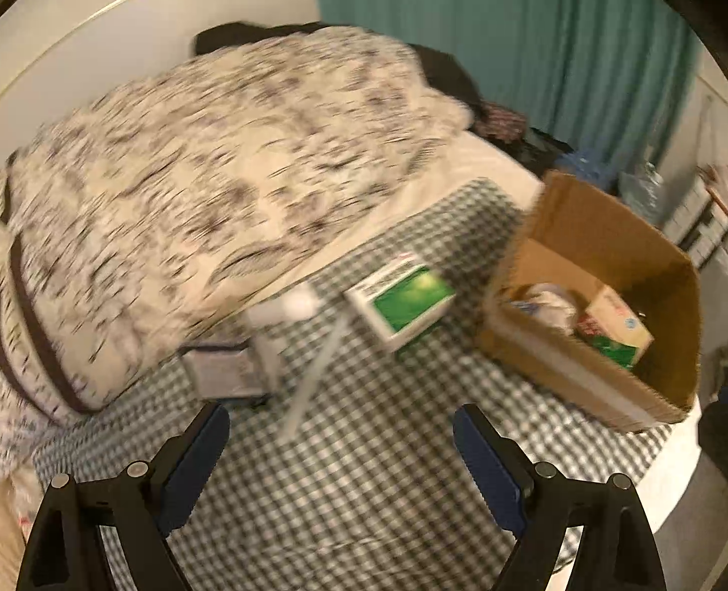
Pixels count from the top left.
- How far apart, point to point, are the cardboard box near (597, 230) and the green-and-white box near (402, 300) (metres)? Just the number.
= 0.315
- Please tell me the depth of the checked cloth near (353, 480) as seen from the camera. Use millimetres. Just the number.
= 299
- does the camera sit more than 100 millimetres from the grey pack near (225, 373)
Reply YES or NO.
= YES
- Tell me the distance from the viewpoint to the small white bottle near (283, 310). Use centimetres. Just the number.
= 38.9
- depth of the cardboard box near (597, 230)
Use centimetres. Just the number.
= 34.3
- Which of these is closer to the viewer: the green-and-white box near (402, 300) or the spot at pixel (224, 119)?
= green-and-white box near (402, 300)
